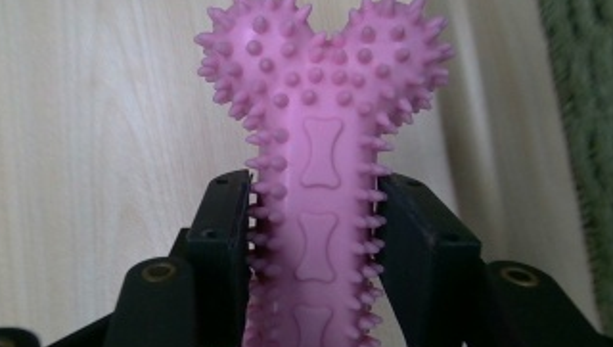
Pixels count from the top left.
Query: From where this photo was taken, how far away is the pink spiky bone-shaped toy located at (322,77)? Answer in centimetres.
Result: 8.2 cm
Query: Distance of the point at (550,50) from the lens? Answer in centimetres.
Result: 16.3 cm
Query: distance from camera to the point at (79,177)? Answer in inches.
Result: 6.3 in
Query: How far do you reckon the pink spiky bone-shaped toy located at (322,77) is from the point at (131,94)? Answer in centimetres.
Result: 11.0 cm
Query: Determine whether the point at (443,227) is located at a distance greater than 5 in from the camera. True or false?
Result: false
